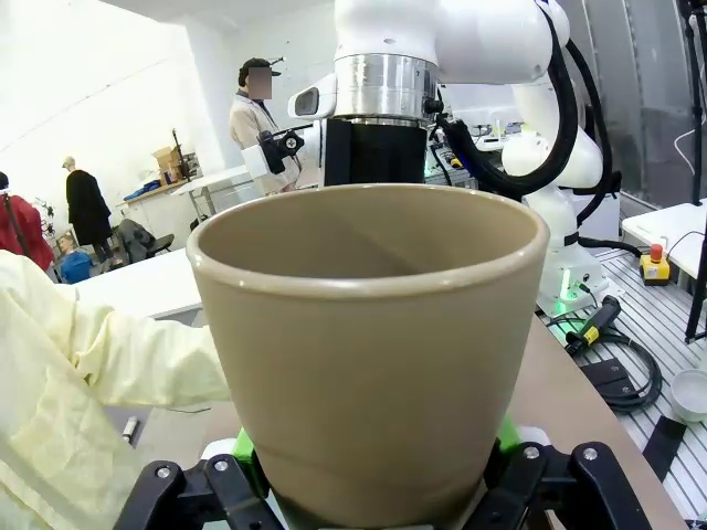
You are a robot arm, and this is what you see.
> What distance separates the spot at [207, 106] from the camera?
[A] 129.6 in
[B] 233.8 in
[A]
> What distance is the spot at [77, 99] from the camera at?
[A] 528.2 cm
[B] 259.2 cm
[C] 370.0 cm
[C]
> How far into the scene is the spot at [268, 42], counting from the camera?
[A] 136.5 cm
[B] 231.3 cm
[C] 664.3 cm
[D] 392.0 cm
[D]
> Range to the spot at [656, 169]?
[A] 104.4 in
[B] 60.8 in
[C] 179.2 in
[A]
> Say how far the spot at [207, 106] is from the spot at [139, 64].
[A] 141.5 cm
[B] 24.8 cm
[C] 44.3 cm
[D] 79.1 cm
[A]
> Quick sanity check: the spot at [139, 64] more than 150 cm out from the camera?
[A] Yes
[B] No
[A]
